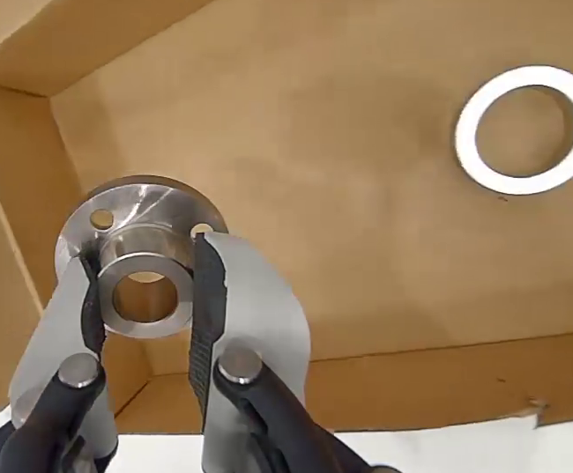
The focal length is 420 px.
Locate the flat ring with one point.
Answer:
[527, 130]

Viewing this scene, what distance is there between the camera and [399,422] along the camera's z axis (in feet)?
0.587

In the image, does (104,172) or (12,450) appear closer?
(12,450)

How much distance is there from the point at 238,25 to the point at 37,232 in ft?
0.507

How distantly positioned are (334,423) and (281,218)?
10.6cm

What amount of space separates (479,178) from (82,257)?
16.3 centimetres

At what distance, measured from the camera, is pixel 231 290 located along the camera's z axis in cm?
9.9

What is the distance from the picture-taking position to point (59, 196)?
0.776ft

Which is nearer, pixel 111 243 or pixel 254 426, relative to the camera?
pixel 254 426

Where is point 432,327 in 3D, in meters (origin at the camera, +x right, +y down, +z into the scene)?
(0.071, 0.046, 0.229)

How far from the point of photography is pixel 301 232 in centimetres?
23.5

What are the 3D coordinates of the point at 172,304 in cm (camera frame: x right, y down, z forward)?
(-3.5, 2.0, 12.0)

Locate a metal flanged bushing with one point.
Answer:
(154, 194)

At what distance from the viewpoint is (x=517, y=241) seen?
0.213 metres

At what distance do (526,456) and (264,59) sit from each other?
24.7cm

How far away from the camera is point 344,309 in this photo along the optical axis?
0.238 metres

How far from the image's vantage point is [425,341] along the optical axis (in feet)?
0.758

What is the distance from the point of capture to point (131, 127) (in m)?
0.242

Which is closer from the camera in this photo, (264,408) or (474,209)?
(264,408)
